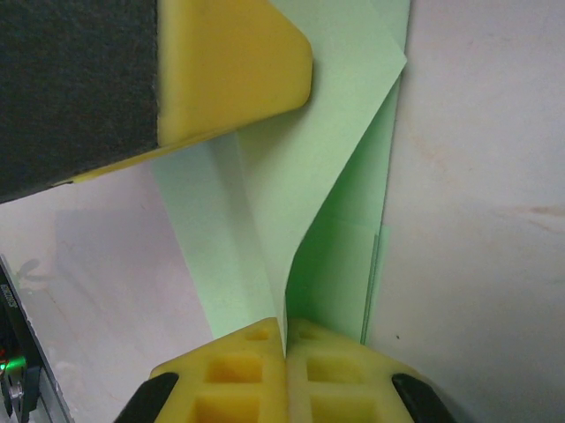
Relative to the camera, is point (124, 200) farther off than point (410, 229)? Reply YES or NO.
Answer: YES
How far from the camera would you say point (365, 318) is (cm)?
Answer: 8.2 centimeters
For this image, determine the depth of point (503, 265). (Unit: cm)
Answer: 6.3 centimeters
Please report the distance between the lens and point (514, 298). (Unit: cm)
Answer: 6.2 centimeters
